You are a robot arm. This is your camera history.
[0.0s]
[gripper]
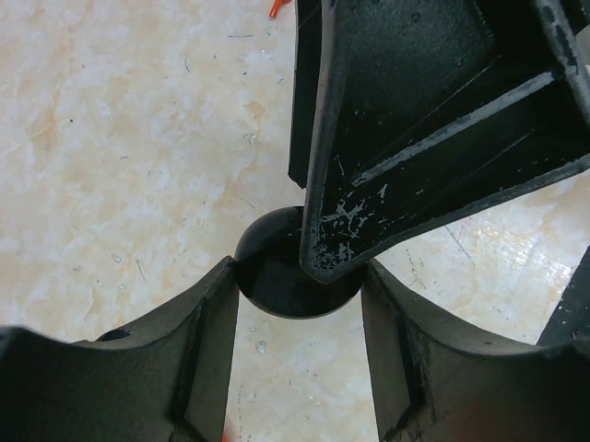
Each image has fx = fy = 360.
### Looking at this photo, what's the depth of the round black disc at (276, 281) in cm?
about 12.6 cm

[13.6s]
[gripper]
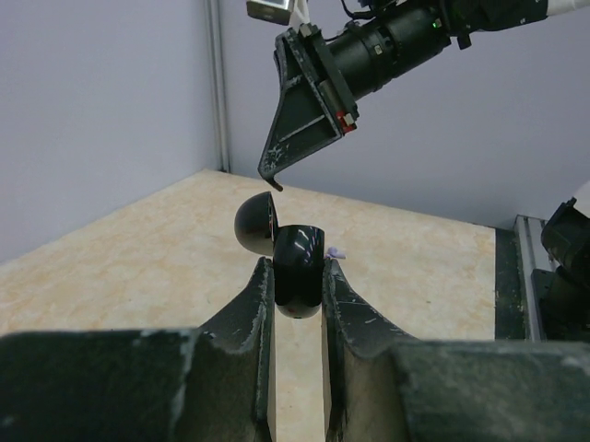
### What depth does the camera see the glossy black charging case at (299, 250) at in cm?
about 13.1 cm

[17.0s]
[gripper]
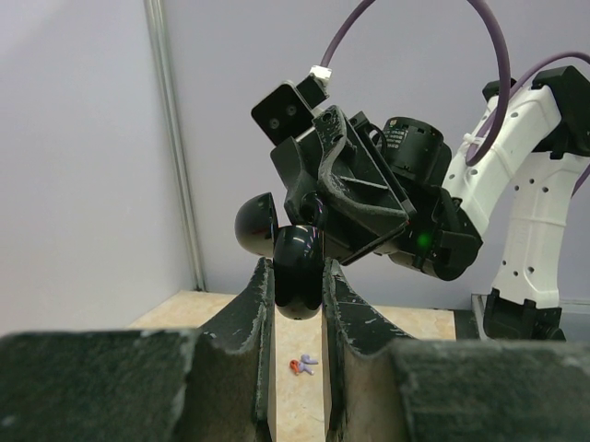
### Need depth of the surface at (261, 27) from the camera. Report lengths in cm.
about 81.7 cm

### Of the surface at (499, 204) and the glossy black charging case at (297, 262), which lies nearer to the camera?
the glossy black charging case at (297, 262)

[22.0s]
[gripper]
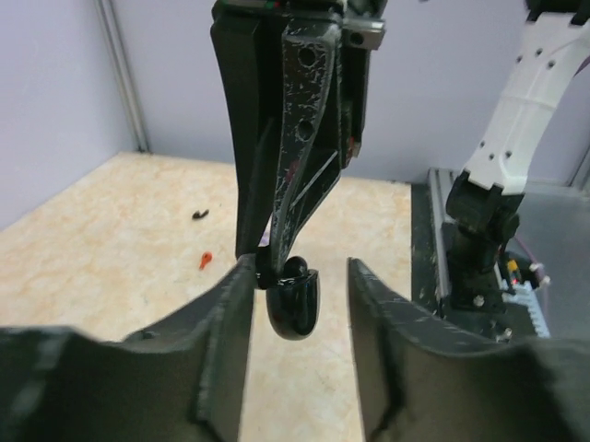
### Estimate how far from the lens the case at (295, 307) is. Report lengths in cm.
about 18.4 cm

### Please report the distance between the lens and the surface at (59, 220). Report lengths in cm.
about 65.4 cm

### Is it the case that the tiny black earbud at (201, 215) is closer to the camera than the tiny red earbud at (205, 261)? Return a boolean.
false

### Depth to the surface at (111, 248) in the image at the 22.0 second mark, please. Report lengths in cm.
about 59.0 cm

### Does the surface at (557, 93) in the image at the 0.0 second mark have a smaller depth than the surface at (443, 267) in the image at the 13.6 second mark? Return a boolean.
true

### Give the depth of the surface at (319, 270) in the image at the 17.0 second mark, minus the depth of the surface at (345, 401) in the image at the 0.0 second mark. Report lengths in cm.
-13.1 cm

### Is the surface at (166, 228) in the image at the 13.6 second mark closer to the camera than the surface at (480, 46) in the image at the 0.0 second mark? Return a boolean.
false

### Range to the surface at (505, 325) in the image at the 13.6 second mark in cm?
about 47.7 cm

